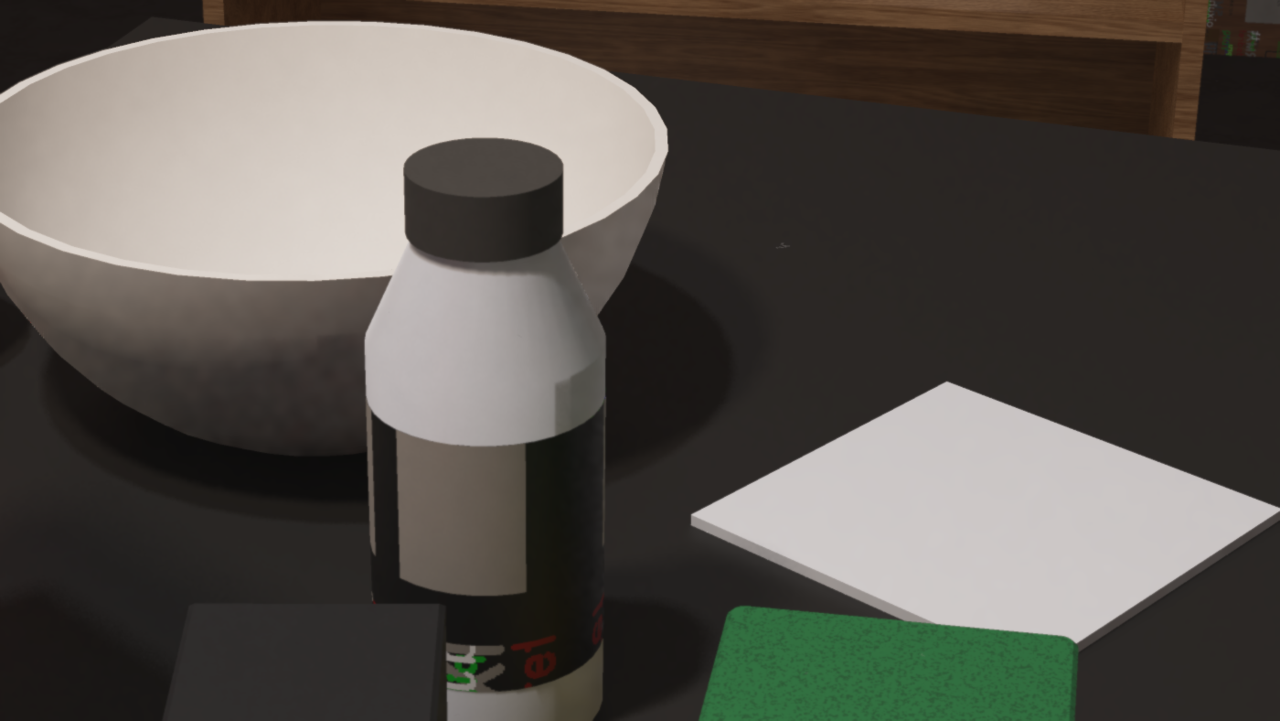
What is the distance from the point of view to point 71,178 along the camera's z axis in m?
0.73

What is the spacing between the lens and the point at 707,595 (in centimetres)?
63.2

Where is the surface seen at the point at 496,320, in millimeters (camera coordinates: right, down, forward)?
(-27, -7, 539)

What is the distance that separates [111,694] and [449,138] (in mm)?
222

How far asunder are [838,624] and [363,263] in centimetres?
24.3

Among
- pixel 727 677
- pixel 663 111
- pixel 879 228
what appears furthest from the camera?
pixel 663 111

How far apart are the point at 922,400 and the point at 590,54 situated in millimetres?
1310

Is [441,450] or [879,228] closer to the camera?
[441,450]

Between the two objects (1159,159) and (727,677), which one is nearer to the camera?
(727,677)

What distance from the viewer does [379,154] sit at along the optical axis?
0.77m

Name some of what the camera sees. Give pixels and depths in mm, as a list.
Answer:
- tile (987, 520): 659 mm

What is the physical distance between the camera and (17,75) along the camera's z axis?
366.1 centimetres

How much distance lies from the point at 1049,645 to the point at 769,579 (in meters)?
0.10

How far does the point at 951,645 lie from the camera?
55.3cm

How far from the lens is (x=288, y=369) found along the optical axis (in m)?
0.63

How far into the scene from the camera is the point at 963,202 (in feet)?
2.74

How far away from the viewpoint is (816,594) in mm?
633

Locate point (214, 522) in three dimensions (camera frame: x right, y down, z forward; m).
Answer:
(-0.096, 0.037, 0.659)
